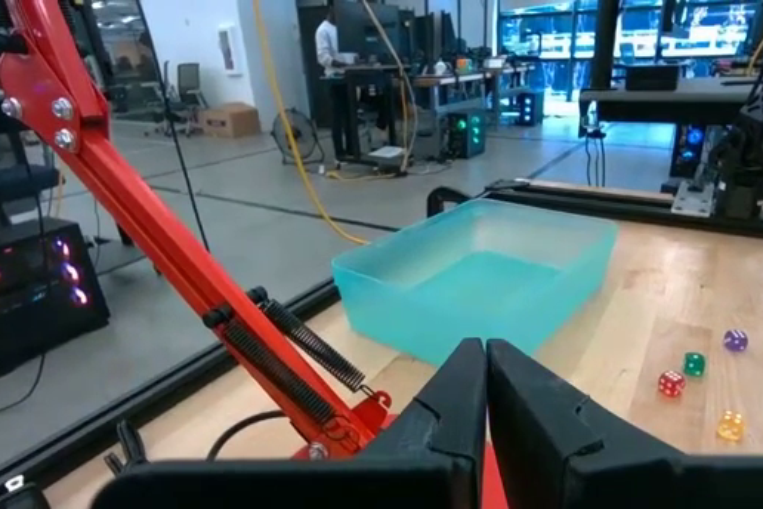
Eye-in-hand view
By how much should the gripper move forward to bring its tips level with the purple die at x=737, y=339?
26 cm.
Along the tool's pointing axis, how far past the tip is the red die at x=670, y=379?
21 cm.
sideways and vertical correction to aim the gripper at the red die at x=670, y=379?
Right by 16 cm, then down by 14 cm.
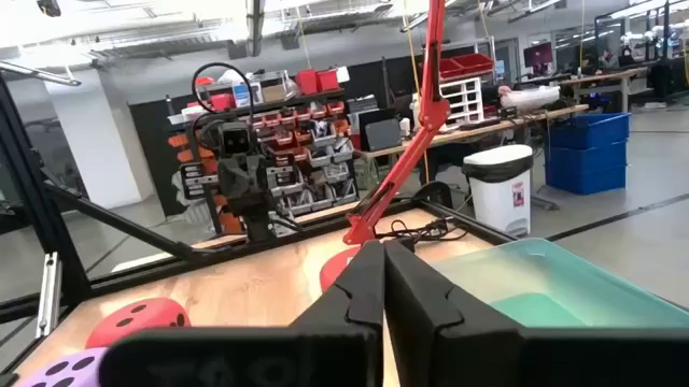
By how much should the gripper move forward to bring its tips level with the red die at x=154, y=312?
24 cm.
Along the tool's pointing axis, how far past the tip is the translucent teal tray at x=524, y=275?
26 cm.
sideways and vertical correction to aim the gripper at the translucent teal tray at x=524, y=275?
Right by 20 cm, then down by 19 cm.
